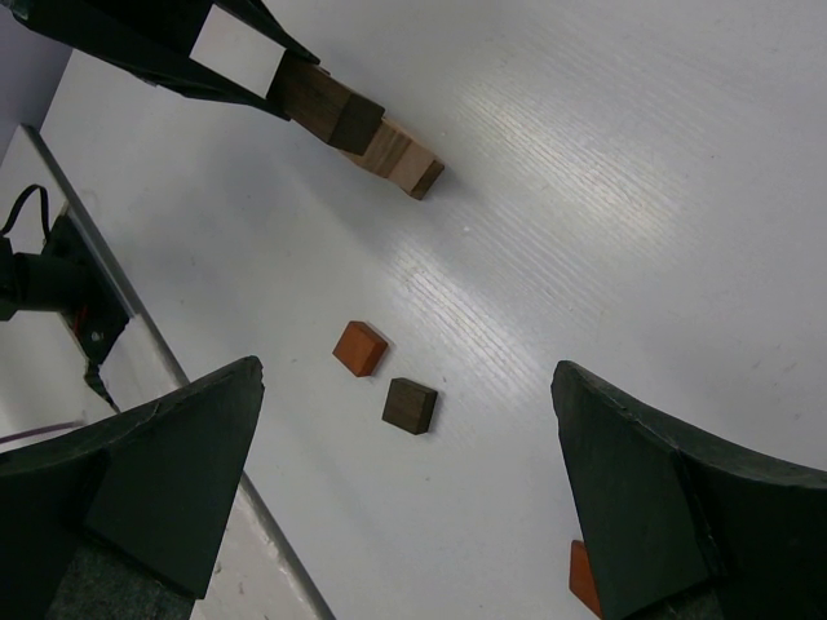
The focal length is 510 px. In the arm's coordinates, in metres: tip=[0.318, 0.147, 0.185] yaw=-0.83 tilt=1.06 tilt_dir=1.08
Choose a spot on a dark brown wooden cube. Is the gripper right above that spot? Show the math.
Dark brown wooden cube: pixel (408, 407)
Going straight down, the gripper lands at: (569, 362)
Gap right in the image ≈ -0.101 m
Gap up in the image ≈ -0.031 m
Image right, in the arm's axes = (cos(yaw), sin(yaw)) = (cos(-0.83), sin(-0.83)) = (0.675, -0.738)
Image up, in the arm's axes = (-sin(yaw), cos(yaw)) = (0.738, 0.675)
Move = gap right × image right + gap up × image up = -0.101 × (0.675, -0.738) + (-0.031) × (0.738, 0.675) = (-0.091, 0.054) m
New position = tip + move = (0.318, 0.147) + (-0.091, 0.054) = (0.227, 0.201) m
Length of the move = √((-0.091)² + 0.054²) = 0.106 m
Lined up (within 0.02 m)? 0.106 ≥ 0.02, so no
